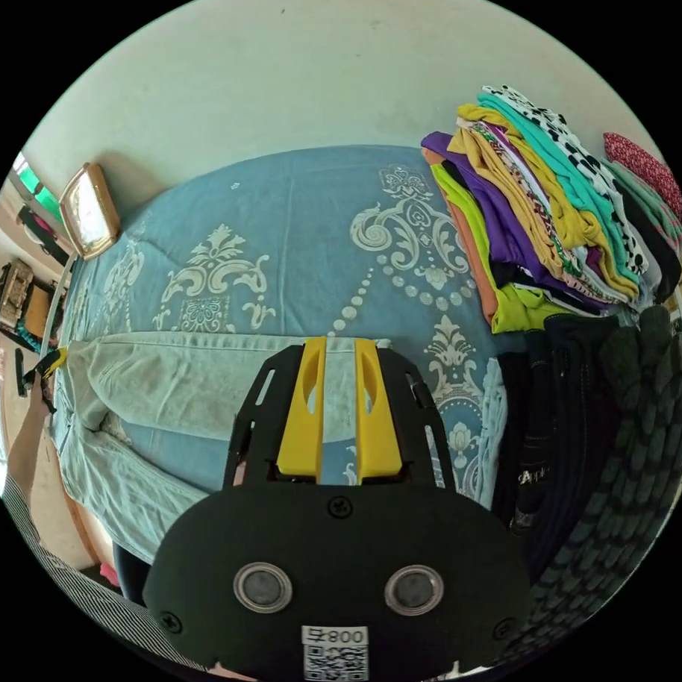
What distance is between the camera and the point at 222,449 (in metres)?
0.246

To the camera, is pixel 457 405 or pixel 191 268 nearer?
pixel 457 405

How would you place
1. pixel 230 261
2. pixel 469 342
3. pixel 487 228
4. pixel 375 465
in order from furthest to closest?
pixel 230 261 > pixel 469 342 > pixel 487 228 > pixel 375 465

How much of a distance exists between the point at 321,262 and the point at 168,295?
31.4 cm

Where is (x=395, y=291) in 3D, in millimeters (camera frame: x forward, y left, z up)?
(285, -76, 70)

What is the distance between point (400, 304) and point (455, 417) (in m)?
0.167

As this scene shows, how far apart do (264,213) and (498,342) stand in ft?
1.501

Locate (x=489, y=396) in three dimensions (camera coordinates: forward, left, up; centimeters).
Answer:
(22.0, -18.8, -6.9)

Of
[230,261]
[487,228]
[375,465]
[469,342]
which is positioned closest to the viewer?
[375,465]

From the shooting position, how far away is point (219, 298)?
1.025 ft

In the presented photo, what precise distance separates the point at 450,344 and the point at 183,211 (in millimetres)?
669

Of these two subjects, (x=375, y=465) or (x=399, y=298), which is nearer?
(x=375, y=465)

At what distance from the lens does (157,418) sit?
261 mm

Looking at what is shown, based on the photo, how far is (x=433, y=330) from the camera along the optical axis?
266 mm

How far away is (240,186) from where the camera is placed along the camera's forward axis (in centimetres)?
38.5

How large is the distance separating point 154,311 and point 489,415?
595 millimetres

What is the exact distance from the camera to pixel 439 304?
275 mm

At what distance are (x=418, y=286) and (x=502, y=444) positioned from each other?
0.764ft

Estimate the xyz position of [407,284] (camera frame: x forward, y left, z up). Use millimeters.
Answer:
(287, -94, 81)

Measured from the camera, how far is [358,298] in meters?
0.287

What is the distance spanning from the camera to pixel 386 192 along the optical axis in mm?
341

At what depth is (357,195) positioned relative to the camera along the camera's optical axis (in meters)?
0.343
